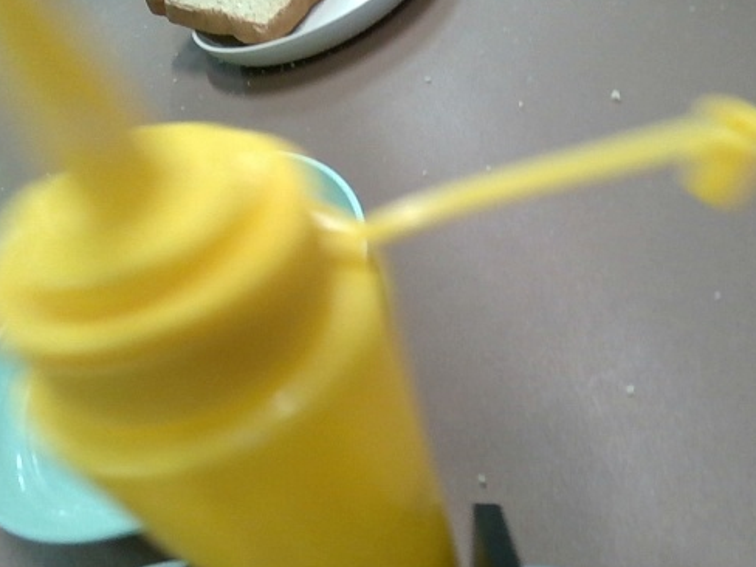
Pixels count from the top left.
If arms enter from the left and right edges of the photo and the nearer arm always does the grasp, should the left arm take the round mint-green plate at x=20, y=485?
Yes.
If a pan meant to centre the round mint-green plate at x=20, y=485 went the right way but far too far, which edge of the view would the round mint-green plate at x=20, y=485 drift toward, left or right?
Right.
